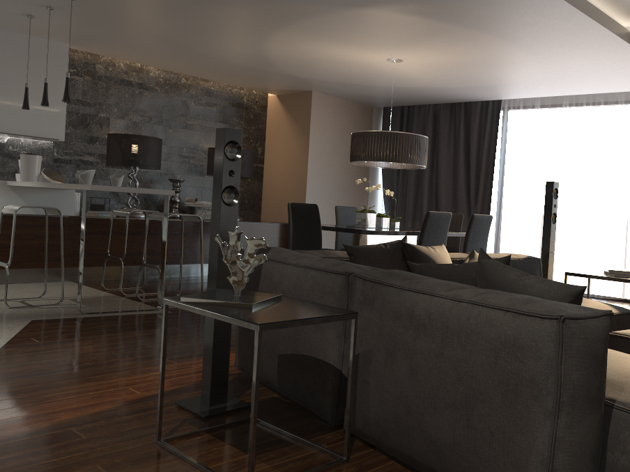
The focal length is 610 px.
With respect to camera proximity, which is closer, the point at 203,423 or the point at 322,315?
the point at 322,315

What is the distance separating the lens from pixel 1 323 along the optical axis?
453 centimetres

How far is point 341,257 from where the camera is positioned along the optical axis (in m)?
3.57

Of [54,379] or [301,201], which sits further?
[301,201]

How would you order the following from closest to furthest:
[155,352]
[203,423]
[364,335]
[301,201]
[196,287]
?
[364,335] → [203,423] → [155,352] → [196,287] → [301,201]

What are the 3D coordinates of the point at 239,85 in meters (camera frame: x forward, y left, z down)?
(8.36, 1.00, -2.03)

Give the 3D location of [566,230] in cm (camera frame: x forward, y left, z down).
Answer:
(769, -327, -7)

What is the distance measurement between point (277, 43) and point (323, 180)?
285 cm

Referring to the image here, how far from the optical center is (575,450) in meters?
1.71

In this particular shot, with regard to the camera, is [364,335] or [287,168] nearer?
[364,335]

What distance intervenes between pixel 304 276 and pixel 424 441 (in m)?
1.03

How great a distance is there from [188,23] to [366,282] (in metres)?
3.98

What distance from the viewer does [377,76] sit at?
7055mm

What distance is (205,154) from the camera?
8.42 meters

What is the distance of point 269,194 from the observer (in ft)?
29.4

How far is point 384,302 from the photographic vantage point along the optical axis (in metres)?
2.35

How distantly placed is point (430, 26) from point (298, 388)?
3412mm

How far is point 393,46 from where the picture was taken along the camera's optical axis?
18.8ft

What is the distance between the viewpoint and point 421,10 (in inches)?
182

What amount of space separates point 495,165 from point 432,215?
354 centimetres

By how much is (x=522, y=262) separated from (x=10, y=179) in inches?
212

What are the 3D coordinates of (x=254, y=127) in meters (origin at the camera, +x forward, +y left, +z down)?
(8.90, 0.86, -1.56)

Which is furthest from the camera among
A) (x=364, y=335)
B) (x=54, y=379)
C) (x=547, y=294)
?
(x=54, y=379)
